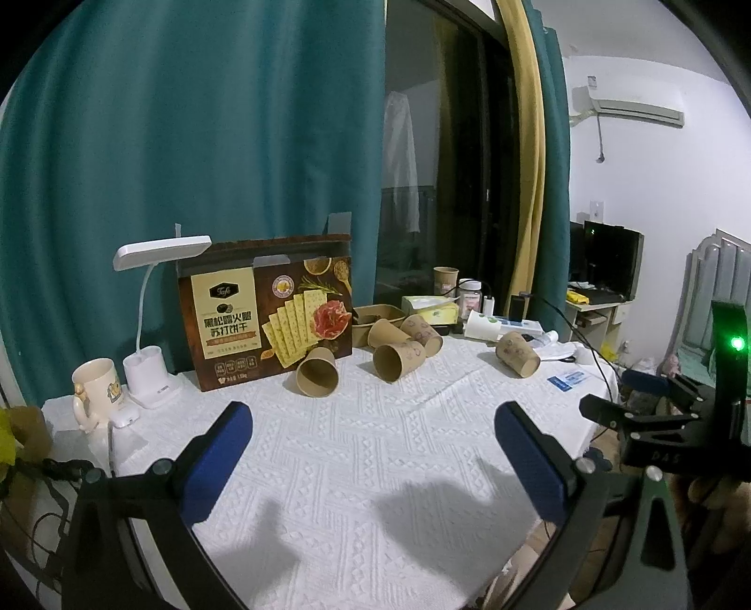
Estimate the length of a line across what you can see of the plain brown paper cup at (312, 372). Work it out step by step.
Physical span: about 7.5 cm
Edge pixels: (296, 372), (337, 372)
Apparent span = 337 - 296 = 41 px
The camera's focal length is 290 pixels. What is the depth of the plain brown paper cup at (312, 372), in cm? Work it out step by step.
Distance from the camera = focal length * physical span / apparent span = 290 * 7.5 / 41 = 53.0 cm
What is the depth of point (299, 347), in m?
0.562
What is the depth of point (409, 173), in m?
1.466
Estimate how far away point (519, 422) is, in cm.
8.9
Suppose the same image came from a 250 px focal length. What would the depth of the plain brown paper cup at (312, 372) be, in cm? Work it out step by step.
Distance from the camera = focal length * physical span / apparent span = 250 * 7.5 / 41 = 45.7 cm
